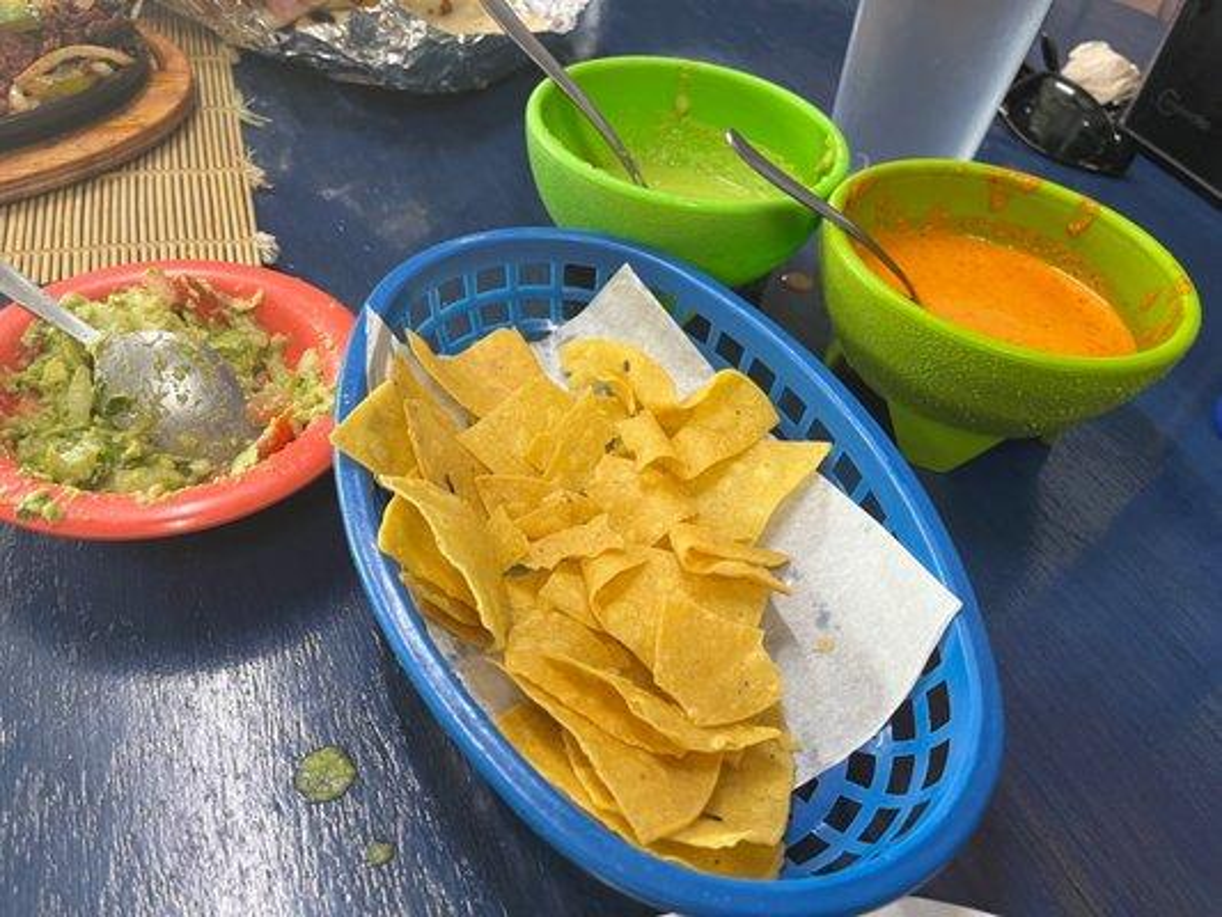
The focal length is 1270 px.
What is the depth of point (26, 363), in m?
0.415
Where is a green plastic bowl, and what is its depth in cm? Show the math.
Location: (977, 367)
Opposite edges: (826, 299), (1197, 326)
Size in the image = sqrt((1197 - 826)**2 + (326 - 299)**2) = 372 px
Physical size ~ 12.1 cm
Depth = focal length * physical size / size in the image = 1270 * 12.1 / 372 = 41.3 cm
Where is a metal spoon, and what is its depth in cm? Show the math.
Location: (815, 202)
Opposite edges: (725, 134), (920, 299)
Size in the image = sqrt((920 - 725)**2 + (299 - 134)**2) = 255 px
Physical size ~ 8.4 cm
Depth = focal length * physical size / size in the image = 1270 * 8.4 / 255 = 41.8 cm
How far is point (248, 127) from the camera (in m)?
0.566
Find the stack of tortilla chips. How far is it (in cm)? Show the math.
Location: (606, 574)
Opposite edges: (473, 345), (776, 872)
Size in the image = sqrt((776 - 473)**2 + (872 - 345)**2) = 608 px
Physical size ~ 17.5 cm
Depth = focal length * physical size / size in the image = 1270 * 17.5 / 608 = 36.6 cm
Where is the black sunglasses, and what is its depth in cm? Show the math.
Location: (1064, 118)
Opposite edges: (1019, 79), (1126, 168)
Size in the image = sqrt((1126 - 1019)**2 + (168 - 79)**2) = 139 px
Physical size ~ 6.8 cm
Depth = focal length * physical size / size in the image = 1270 * 6.8 / 139 = 62.1 cm
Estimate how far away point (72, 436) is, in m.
0.395
